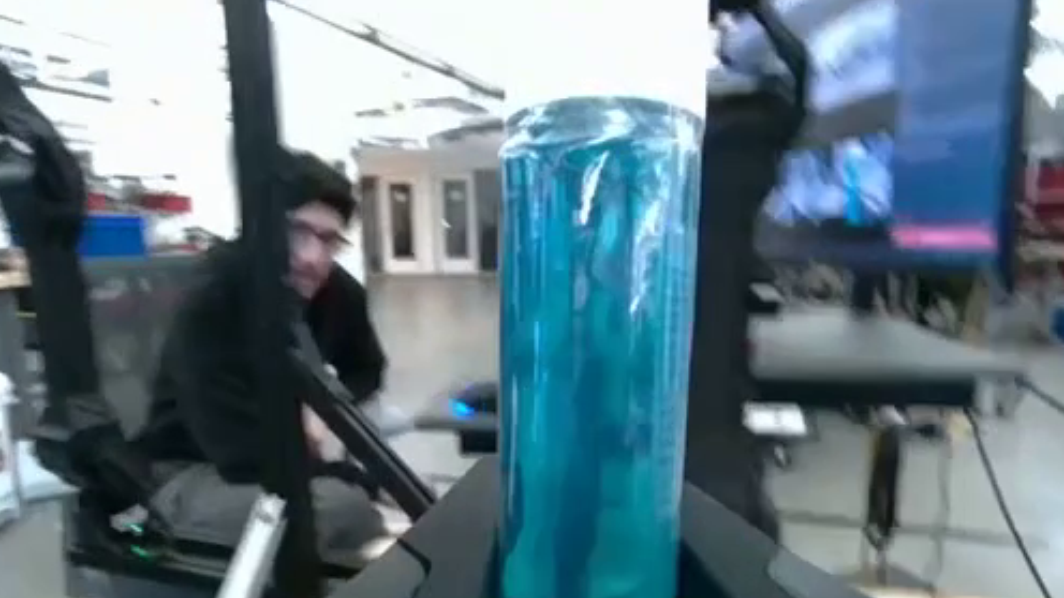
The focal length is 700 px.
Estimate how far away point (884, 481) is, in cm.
127.8
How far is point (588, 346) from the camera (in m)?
0.069
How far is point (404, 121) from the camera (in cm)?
435.1
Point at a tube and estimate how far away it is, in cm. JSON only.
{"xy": [608, 108], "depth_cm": 6.9}
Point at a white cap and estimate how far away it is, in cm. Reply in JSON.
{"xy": [608, 39], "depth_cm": 7.0}
